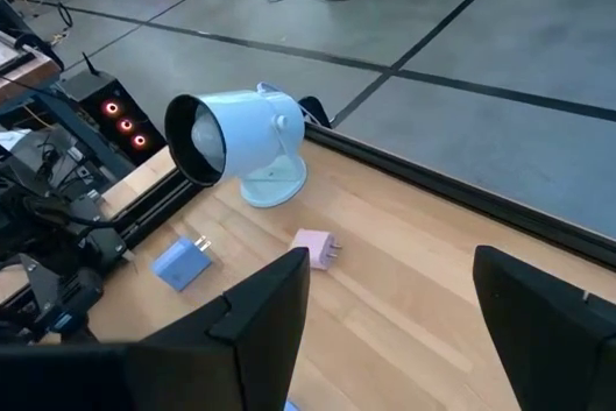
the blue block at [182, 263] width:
0.055m.
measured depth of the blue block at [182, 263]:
0.470m.
